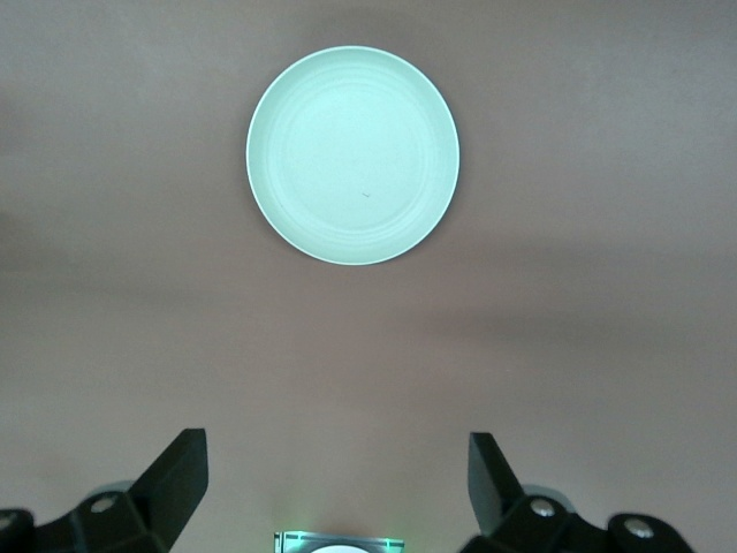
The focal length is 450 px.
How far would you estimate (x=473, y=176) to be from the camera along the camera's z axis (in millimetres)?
501

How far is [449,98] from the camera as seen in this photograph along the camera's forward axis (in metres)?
0.477

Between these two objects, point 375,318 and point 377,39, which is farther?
point 375,318

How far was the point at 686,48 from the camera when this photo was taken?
46.1cm

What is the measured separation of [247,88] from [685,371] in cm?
63.9

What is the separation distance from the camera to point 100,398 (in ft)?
1.932

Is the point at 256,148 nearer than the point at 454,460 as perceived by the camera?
Yes

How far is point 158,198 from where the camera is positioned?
0.510 m

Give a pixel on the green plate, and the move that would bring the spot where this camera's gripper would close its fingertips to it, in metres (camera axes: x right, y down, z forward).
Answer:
(354, 156), offset (-0.008, -0.194, 0.326)

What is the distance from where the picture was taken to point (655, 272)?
533mm

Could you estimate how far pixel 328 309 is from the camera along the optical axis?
549 mm

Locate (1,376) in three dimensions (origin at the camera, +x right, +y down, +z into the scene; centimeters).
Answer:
(-48.5, 12.8, 57.9)

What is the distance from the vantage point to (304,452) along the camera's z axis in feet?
2.012

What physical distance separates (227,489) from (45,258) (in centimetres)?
38.8

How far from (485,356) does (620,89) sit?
0.339m

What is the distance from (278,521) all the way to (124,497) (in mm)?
627

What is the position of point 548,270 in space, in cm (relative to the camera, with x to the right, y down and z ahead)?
(21.2, -1.0, 53.3)
